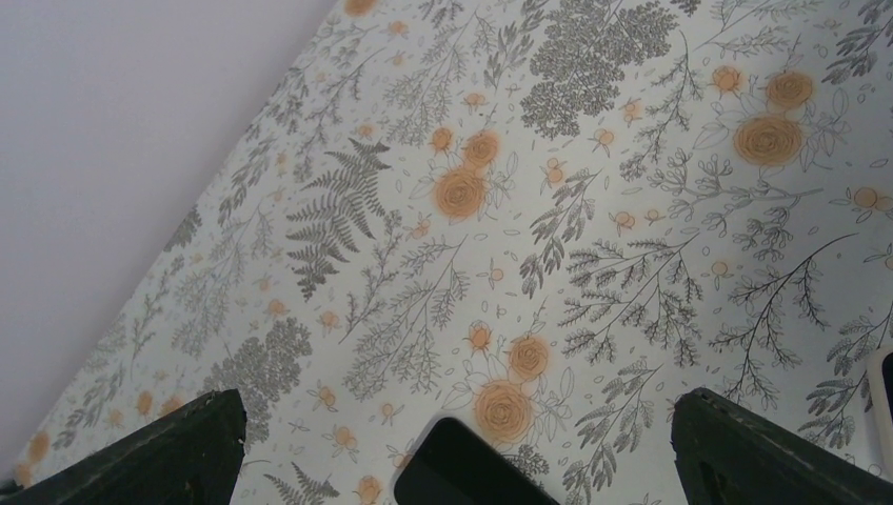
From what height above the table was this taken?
327 mm
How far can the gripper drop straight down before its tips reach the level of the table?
232 mm
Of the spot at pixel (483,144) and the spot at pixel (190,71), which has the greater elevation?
the spot at pixel (190,71)
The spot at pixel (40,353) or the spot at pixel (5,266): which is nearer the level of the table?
the spot at pixel (40,353)
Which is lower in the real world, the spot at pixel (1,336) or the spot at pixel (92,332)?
the spot at pixel (92,332)
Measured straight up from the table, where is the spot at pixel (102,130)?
106 mm
